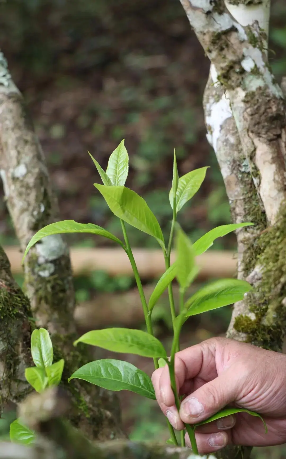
1. Could you tell me how long the plant stalk located at <146, 308> is in the real world? Reply in plain English.
At full length, the plant stalk located at <146, 308> measures close to 18.8 centimeters.
2. So how far is the fallen log located at <143, 261> from the green leaf located at <69, 229>? Reply in plain English.
The Euclidean distance from the fallen log located at <143, 261> to the green leaf located at <69, 229> measures 101.0 centimeters.
3. How far away does the plant stalk located at <146, 308> sit from the point where this was shot? Reply in plain English.
The z-distance from the camera to the plant stalk located at <146, 308> is 51.7 centimeters.
